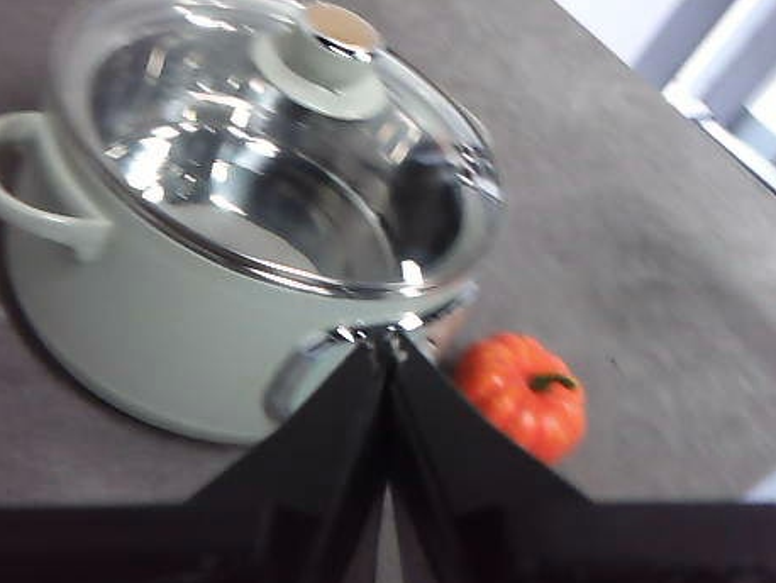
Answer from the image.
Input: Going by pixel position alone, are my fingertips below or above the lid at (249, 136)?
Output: The fingertips appear below the lid at (249, 136) in the photo.
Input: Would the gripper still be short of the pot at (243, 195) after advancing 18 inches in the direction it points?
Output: no
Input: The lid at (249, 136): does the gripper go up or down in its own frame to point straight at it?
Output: To aim directly at the lid at (249, 136), the end effector must shift, in its own frame, down.
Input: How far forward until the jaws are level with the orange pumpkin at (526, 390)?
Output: The orange pumpkin at (526, 390): 10.7 inches.
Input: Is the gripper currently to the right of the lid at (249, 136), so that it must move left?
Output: yes
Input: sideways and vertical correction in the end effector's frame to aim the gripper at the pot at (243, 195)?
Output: In the gripper frame, pointing the fingers straight at the pot at (243, 195) calls for a shift of 3.7 inches to the left and 4.1 inches down.
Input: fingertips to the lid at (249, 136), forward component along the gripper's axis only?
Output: It's 14.0 inches.
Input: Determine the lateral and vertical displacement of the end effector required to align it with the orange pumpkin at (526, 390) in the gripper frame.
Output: Translate 3.3 inches to the right and 7.6 inches down.
